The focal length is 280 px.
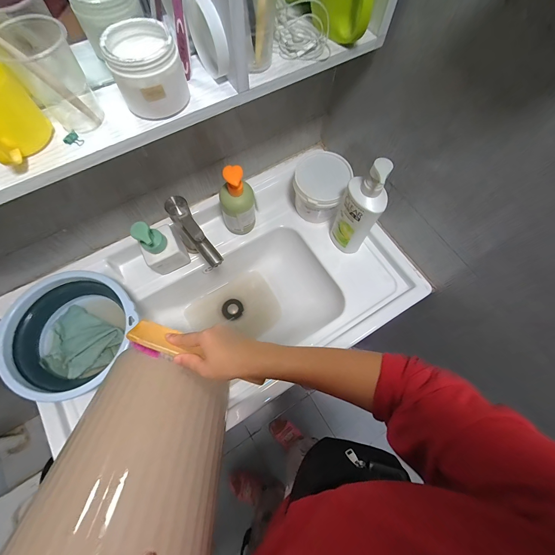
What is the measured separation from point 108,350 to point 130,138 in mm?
433

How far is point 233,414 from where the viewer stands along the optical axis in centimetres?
61.0

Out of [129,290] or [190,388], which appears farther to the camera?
[129,290]

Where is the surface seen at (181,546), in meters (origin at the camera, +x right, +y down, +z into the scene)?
(-0.101, 0.281, 0.294)

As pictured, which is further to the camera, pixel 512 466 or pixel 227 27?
pixel 227 27

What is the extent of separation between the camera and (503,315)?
1.678 feet

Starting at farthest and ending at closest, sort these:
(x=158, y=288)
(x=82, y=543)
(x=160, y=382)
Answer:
(x=158, y=288) → (x=160, y=382) → (x=82, y=543)

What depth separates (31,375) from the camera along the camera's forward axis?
51.9 centimetres

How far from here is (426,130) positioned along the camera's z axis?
0.498m

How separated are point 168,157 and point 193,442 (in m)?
0.509

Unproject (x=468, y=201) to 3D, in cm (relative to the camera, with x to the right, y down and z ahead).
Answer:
(32.9, -13.0, 48.5)

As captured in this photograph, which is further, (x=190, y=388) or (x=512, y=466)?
(x=190, y=388)

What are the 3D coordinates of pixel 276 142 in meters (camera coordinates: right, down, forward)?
(-0.003, -0.318, 0.665)

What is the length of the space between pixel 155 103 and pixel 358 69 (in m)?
0.389

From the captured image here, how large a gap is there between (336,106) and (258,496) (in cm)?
128.7

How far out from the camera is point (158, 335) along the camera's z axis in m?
0.412

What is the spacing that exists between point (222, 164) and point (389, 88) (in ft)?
1.153

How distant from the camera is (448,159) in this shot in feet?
1.580

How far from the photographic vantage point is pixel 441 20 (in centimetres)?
37.5

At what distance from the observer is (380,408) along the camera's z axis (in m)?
0.320

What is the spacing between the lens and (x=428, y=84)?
0.454 metres

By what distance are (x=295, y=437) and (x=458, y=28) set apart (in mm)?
1295

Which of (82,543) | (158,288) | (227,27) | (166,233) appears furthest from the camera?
(158,288)
